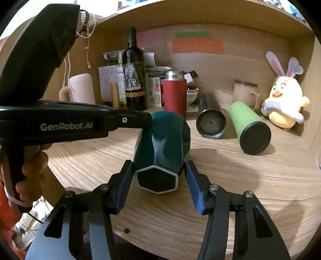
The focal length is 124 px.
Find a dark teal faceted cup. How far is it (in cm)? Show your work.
Location: (164, 143)
Edges: (136, 143), (185, 159)
Span in the image = √((185 − 136)² + (159 − 143)²) = 52 px
Physical span ≈ 5.3 cm
Depth = focal length × physical span ÷ span in the image = 124 × 5.3 ÷ 52 = 12.6 cm
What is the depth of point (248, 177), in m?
0.136
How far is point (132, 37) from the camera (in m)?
0.301
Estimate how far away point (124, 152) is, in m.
0.210
